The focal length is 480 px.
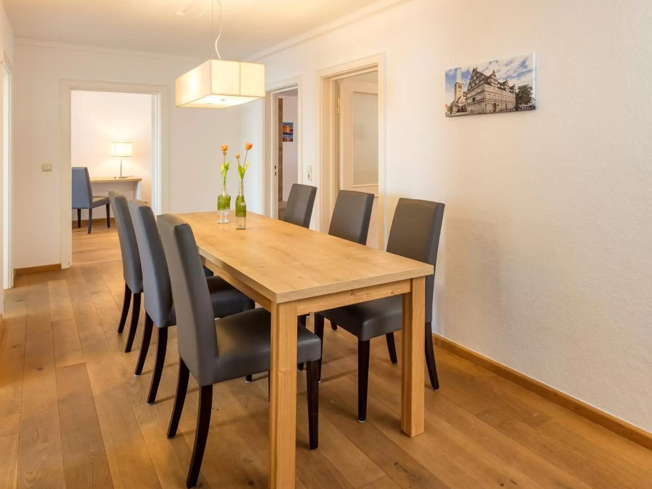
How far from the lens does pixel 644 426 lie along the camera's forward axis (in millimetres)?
2138

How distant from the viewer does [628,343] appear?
2.18 meters

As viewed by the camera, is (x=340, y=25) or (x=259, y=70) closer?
(x=259, y=70)

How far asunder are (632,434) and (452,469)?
2.88 ft

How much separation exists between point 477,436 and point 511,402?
423 millimetres

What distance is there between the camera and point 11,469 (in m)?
1.78

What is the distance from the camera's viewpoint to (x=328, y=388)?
2.54 metres

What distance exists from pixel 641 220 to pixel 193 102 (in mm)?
2608

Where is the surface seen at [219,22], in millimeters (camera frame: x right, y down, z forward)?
(-913, -1883, 3982)

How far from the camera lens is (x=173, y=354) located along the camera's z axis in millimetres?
2938

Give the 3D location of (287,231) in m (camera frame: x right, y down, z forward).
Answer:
(-0.24, -0.08, 2.96)

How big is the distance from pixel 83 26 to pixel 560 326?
4335 mm

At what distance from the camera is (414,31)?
3.22 m

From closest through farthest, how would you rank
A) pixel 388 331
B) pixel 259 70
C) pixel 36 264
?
pixel 388 331 → pixel 259 70 → pixel 36 264

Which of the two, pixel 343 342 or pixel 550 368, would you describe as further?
pixel 343 342

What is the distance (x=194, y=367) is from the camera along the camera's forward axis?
1775 mm

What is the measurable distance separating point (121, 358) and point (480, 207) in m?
2.32

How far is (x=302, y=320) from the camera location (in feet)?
10.3

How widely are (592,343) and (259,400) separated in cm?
162

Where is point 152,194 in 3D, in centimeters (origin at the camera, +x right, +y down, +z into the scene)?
(-222, -64, 594)

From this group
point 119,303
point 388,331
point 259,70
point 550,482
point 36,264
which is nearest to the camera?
point 550,482

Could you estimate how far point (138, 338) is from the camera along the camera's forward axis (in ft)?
10.3

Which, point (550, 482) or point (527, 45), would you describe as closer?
point (550, 482)
